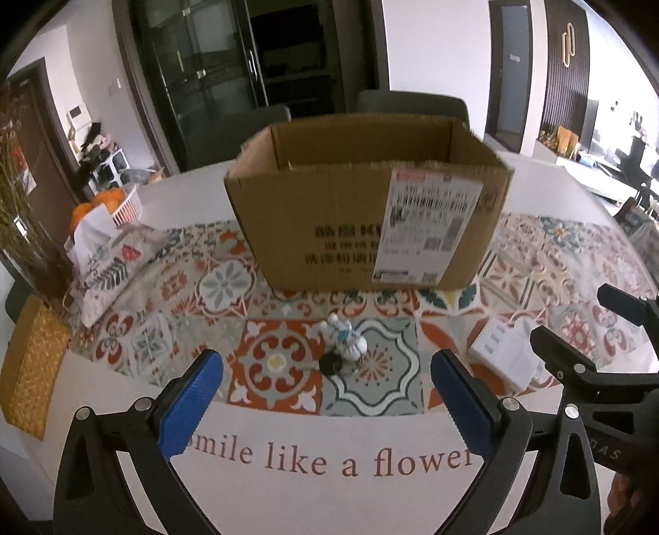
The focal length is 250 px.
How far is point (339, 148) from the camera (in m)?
0.291
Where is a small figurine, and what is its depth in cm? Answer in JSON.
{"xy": [351, 346], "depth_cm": 21.6}
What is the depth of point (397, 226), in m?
0.206
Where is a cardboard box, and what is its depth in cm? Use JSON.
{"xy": [307, 188], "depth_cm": 18.4}
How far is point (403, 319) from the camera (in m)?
0.254
